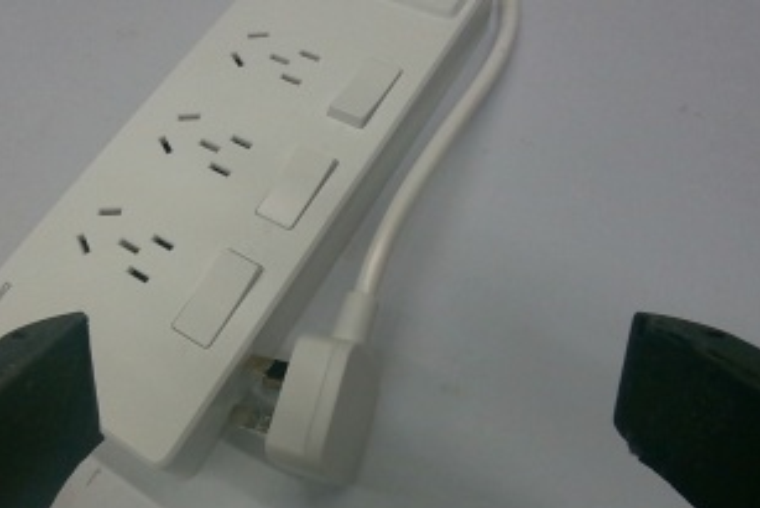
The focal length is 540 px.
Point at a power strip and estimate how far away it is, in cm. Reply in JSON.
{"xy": [189, 241], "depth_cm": 16.9}
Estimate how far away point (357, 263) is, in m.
0.19
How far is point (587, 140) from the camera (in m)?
0.20
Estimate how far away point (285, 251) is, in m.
0.16
